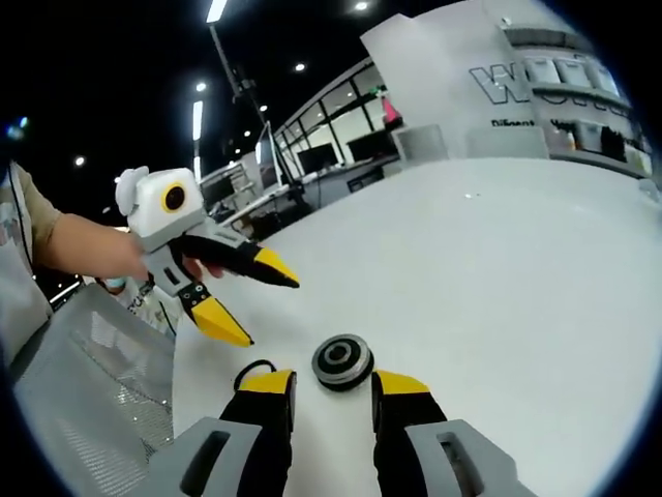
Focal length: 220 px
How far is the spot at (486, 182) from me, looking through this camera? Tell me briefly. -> Roughly 432 millimetres from the viewpoint.
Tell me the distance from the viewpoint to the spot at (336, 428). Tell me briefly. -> Somewhere near 110 millimetres.
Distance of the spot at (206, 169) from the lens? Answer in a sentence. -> Its depth is about 3902 millimetres.
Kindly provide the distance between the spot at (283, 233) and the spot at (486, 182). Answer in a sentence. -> It comes to 584 millimetres.
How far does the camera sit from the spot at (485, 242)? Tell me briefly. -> Depth: 225 millimetres.
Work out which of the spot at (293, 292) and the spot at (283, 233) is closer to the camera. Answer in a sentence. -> It looks like the spot at (293, 292) is nearer.
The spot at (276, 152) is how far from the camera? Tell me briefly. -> About 624 millimetres.
